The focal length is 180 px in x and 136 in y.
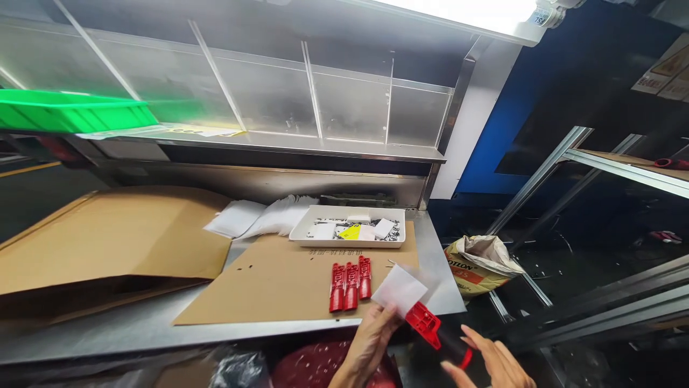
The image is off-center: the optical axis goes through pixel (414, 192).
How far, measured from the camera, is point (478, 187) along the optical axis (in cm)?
94.4

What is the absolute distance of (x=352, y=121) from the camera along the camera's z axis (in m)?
0.573

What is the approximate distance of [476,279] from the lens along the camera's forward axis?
1033 millimetres

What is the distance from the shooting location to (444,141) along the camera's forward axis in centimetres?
63.8

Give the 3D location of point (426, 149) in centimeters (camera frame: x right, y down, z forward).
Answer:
(4.6, -21.9, 66.6)

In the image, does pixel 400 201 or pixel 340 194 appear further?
pixel 400 201

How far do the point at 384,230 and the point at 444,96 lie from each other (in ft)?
2.151

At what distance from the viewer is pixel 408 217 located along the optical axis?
0.856 metres

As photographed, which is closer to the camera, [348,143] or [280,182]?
[348,143]

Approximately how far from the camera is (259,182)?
2.375 feet

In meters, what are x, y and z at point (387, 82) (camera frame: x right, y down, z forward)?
(-0.080, -0.421, 0.506)

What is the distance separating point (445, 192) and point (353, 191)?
0.441 m

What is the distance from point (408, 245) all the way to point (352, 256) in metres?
0.206

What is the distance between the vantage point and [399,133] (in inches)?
24.26

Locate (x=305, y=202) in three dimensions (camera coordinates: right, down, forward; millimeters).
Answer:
(-451, 54, 723)

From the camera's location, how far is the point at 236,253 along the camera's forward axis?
0.575 metres

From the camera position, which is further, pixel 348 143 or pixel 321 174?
pixel 321 174

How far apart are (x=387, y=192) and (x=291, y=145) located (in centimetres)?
42.1

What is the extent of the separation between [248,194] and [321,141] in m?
0.472

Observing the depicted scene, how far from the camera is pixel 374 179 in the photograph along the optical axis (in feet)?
2.544

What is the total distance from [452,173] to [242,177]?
858 mm
